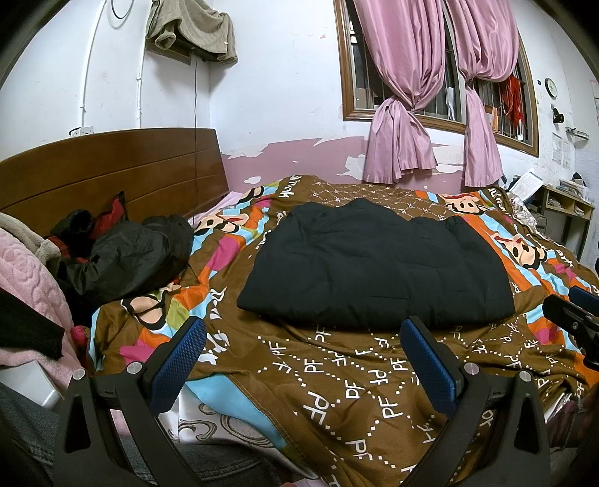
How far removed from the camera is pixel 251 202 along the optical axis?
1219mm

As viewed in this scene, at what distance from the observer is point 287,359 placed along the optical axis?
1.000 feet

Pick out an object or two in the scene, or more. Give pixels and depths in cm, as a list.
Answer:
- wooden headboard (112,169): 57.5 cm
- brown patterned quilt (337,375): 26.6 cm
- black padded garment (378,266): 34.9 cm

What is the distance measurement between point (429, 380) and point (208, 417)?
22.5 cm

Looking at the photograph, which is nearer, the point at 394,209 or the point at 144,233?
the point at 144,233

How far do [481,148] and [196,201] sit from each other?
1897mm

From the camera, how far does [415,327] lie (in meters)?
0.092

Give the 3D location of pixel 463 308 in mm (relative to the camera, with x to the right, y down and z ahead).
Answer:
(280, 97, 315)

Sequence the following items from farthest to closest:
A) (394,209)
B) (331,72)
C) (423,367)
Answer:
(331,72)
(394,209)
(423,367)

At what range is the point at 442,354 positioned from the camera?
0.071 meters

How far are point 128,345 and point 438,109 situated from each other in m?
1.969

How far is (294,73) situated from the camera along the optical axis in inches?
46.58

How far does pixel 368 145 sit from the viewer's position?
4.361ft

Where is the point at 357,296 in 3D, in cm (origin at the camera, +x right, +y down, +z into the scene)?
(8.4, 6.5, 33.1)

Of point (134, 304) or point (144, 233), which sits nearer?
point (134, 304)

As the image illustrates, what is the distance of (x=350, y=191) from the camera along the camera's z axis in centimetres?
124.5

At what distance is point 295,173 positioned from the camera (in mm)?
1495

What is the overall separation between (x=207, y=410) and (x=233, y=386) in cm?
4.3
